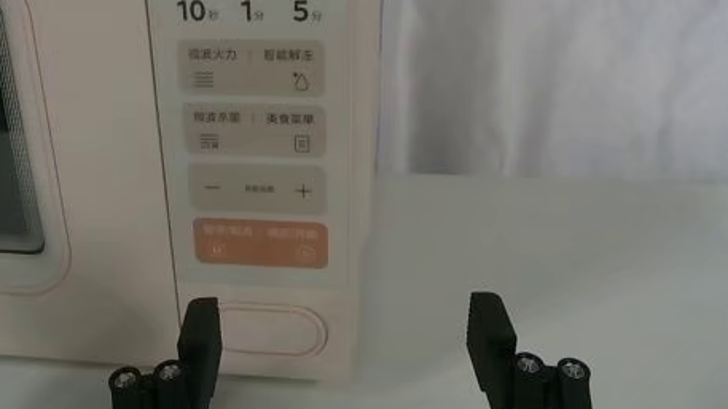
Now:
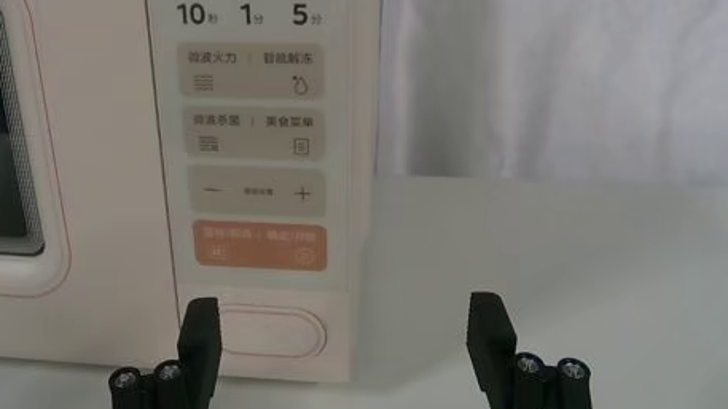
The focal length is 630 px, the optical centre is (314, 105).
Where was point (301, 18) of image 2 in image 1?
[302, 14]
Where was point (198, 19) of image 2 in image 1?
[198, 16]
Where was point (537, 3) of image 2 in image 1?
[538, 1]
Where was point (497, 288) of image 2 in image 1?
[497, 288]
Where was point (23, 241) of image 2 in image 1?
[22, 238]
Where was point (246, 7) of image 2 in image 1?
[246, 3]
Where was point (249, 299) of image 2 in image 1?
[249, 297]
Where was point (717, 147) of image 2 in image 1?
[718, 145]
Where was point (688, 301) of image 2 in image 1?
[690, 299]
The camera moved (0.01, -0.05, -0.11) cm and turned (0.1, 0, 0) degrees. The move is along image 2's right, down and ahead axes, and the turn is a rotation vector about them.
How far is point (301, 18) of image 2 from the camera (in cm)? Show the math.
In image 1: (302, 14)
Lens distortion: small
Corrected for the turn = (302, 14) rotated by (-0.1, 0, 0) degrees = (302, 15)
Parallax in y = 15 - 18 = -3 px, too small to triangulate
Depth by eye: about 23.8 cm
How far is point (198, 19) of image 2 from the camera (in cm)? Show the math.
In image 1: (198, 16)
Lens distortion: small
Corrected for the turn = (198, 16) rotated by (-0.1, 0, 0) degrees = (198, 17)
Parallax in y = 17 - 19 = -2 px, too small to triangulate
Depth by eye: about 24.3 cm
